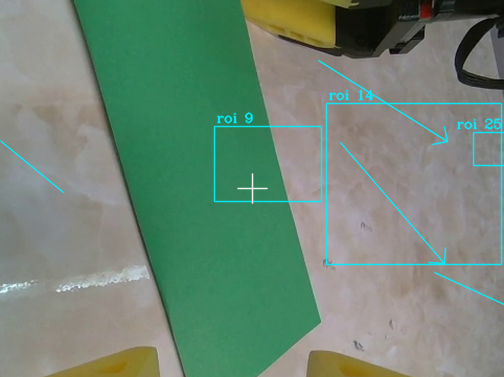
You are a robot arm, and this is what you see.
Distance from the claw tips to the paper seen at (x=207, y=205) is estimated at 107 mm.
